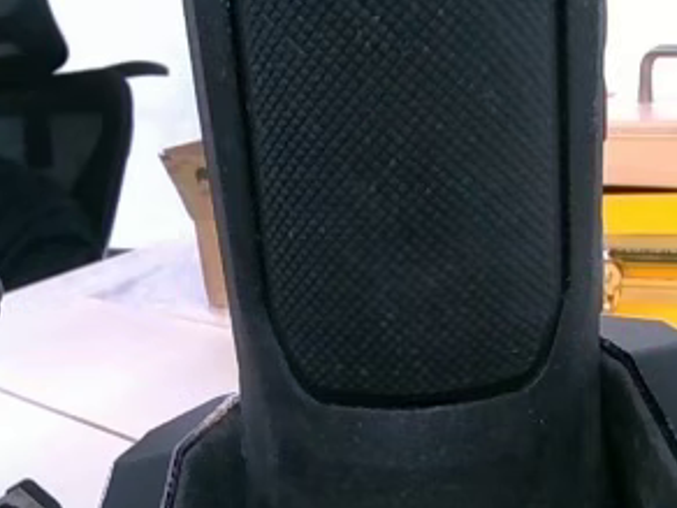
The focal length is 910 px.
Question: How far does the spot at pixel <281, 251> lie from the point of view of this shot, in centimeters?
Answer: 7.1

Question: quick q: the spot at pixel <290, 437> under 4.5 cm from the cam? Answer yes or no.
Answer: no

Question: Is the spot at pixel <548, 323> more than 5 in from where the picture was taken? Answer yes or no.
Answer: no

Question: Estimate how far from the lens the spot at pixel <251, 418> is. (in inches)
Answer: 3.1

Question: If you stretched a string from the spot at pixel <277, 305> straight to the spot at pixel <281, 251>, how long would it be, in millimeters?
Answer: 5

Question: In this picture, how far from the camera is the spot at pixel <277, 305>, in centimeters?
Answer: 7.3

